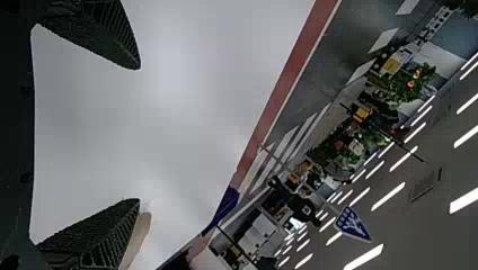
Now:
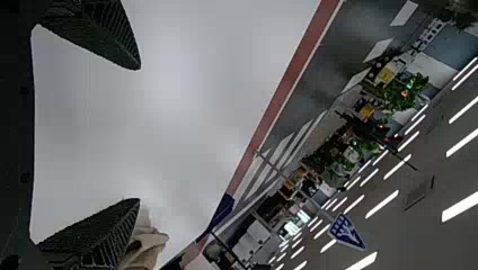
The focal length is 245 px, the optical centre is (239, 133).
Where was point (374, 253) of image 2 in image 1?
[380, 245]
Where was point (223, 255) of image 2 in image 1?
[229, 249]
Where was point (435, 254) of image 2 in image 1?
[443, 246]
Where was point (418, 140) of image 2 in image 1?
[425, 131]
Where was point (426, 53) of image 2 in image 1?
[433, 42]
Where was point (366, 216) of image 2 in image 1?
[372, 208]
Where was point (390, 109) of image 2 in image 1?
[396, 100]
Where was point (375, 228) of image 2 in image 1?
[382, 221]
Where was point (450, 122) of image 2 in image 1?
[457, 112]
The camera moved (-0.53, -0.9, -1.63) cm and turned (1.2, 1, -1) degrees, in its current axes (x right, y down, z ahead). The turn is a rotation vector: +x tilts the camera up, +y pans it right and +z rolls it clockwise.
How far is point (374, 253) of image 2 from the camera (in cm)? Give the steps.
Same point in image 1: (380, 245)
Lens distortion: small
Corrected for the turn = (380, 245) rotated by (-1.2, -1, 1) degrees = (374, 253)
Disparity in x = 374 − 374 = 0 px, too small to triangulate
Depth ≈ 460.6 cm
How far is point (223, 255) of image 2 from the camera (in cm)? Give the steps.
Same point in image 1: (229, 249)
Lens distortion: small
Corrected for the turn = (229, 249) rotated by (-1.2, -1, 1) degrees = (222, 255)
Disparity in x = 222 − 223 = -1 px, too small to triangulate
Depth ≈ 791.6 cm
